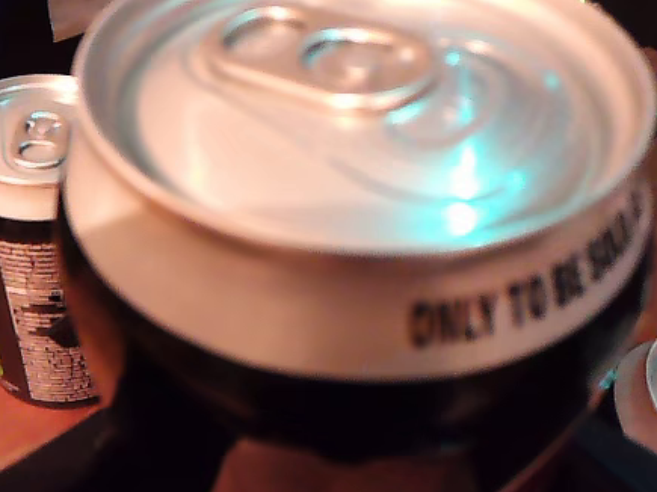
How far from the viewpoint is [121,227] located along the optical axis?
53 mm

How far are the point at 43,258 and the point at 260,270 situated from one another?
0.551 feet

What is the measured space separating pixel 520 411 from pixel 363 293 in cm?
2.1

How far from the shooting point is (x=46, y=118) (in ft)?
0.67

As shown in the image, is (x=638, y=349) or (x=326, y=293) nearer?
(x=326, y=293)

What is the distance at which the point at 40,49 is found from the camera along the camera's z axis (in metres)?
0.37

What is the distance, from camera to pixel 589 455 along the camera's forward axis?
0.10 metres

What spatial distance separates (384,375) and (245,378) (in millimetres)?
11

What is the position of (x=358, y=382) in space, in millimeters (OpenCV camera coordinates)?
(2, 10, 52)

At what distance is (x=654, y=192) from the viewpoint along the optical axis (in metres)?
0.43

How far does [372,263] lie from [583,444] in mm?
67

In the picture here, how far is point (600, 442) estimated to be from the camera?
0.10m

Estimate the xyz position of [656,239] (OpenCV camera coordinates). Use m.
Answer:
(0.187, -0.004, 0.398)

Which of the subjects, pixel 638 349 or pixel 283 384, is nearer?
pixel 283 384

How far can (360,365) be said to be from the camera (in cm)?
5.1

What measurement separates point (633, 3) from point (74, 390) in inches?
8.96

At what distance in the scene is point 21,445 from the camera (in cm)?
24.7

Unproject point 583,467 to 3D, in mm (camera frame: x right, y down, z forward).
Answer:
(35, 31, 96)

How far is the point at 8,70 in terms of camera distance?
1.175 feet
